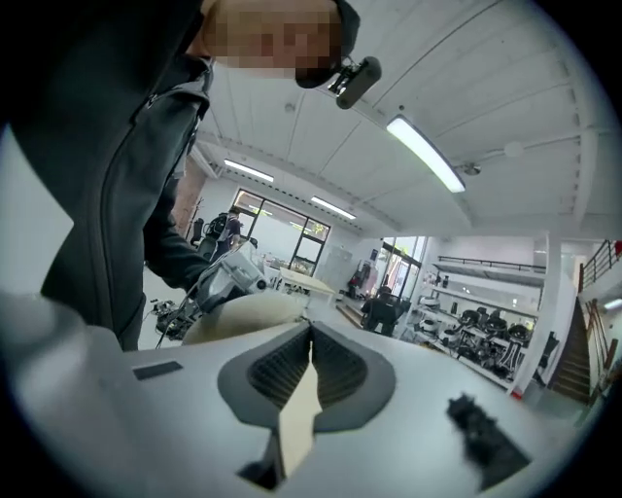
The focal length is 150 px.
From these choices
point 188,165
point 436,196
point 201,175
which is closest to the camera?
point 436,196

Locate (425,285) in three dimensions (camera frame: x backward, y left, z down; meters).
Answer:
(-2.222, -2.001, 0.640)

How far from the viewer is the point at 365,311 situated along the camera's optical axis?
2.253 metres

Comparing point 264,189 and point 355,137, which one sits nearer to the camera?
point 355,137

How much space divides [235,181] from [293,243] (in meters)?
2.932

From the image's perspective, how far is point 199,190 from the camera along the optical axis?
3.775m

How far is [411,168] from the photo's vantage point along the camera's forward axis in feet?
5.795

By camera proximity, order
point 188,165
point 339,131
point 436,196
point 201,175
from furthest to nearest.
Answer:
point 201,175, point 188,165, point 436,196, point 339,131

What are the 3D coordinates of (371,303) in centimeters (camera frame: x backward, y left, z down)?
(-211.1, -89.9, 84.0)

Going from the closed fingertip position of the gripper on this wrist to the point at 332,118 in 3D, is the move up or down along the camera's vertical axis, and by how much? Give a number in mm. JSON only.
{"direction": "up", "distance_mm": 1717}

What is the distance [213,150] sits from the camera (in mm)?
2934

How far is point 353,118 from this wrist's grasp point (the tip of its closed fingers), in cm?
212.4

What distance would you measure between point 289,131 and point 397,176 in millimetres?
1889

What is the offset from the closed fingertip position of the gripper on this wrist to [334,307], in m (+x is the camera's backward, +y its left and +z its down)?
(-4.254, -0.660, 1.755)

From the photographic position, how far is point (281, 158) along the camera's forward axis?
2.734 metres

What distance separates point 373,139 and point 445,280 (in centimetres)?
254.0

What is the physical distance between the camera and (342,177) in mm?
2756

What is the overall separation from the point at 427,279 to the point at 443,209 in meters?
1.381

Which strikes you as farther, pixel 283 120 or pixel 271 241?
pixel 271 241

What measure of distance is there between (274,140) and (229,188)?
116.88 inches

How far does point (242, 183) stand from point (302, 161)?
276.9cm

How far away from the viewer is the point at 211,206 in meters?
4.146

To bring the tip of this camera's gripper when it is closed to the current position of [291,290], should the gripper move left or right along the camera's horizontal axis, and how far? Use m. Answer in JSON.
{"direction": "left", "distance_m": 0.705}

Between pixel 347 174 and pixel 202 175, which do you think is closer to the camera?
pixel 347 174

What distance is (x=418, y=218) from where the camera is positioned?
2987mm

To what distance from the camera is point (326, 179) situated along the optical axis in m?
3.054

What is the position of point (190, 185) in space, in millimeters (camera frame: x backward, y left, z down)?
(-3214, 3513, -1835)
